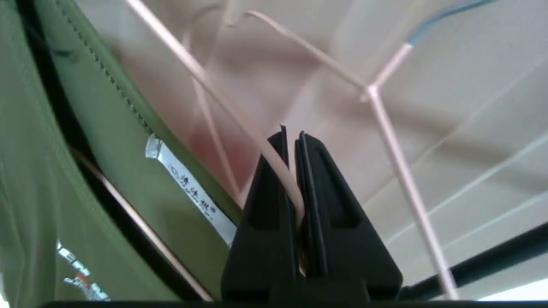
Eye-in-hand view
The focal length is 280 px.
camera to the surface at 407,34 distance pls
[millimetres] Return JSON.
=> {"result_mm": 322}
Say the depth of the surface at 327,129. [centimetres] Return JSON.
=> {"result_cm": 43.2}
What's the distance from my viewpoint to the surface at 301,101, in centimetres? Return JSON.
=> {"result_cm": 38.9}
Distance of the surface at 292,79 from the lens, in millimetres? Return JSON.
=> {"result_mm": 364}
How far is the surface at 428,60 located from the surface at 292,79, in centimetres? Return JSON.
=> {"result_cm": 17.3}
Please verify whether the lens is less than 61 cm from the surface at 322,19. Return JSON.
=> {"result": true}
